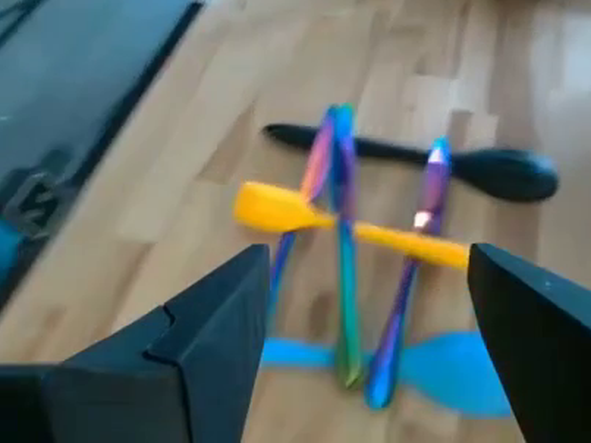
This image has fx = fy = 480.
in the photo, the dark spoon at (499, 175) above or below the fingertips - above
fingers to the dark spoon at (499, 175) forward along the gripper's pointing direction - 28.1 centimetres
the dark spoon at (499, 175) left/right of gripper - right
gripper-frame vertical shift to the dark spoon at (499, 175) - 8.2 centimetres down
